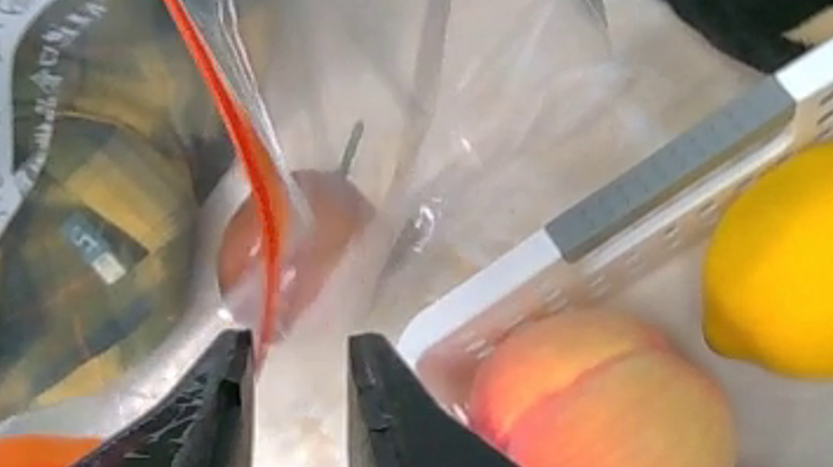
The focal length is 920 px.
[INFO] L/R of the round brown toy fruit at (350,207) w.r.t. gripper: Right
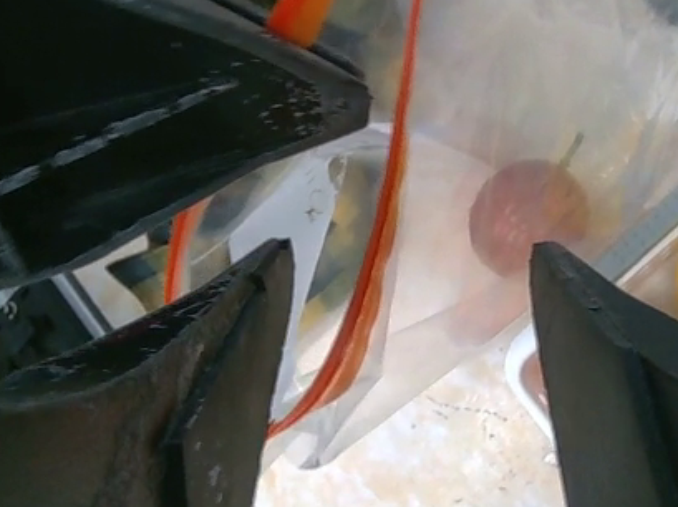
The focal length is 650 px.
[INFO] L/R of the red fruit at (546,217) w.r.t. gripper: Right
